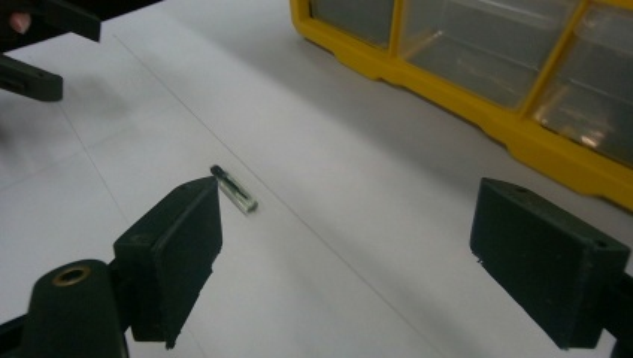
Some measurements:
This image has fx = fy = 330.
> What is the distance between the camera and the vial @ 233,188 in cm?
23.8
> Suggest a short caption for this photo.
Gripper approaching a small item on a table
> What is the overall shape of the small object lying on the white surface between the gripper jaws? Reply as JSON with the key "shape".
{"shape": "thin and elongated"}
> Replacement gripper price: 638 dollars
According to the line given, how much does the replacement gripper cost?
The replacement gripper costs 638 dollars.
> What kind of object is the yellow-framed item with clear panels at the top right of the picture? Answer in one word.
Organizer
